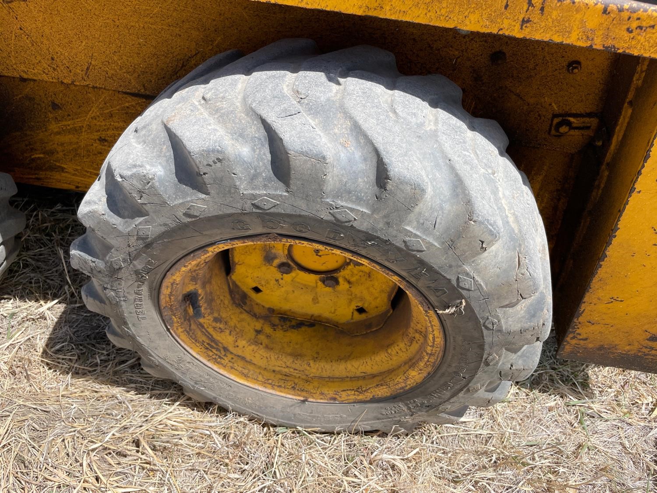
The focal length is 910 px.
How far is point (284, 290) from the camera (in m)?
1.851
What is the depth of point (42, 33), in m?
1.665
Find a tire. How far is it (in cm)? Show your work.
Position in the image: (340, 197)
Edges: (104, 164), (547, 269)
Span in pixels = sqrt((547 - 104)^2 + (269 - 164)^2) = 455 px
Physical span ≈ 73.0 cm
Depth = focal length * physical span / span in pixels = 910 * 73.0 / 455 = 146.0 cm
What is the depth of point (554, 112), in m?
1.629
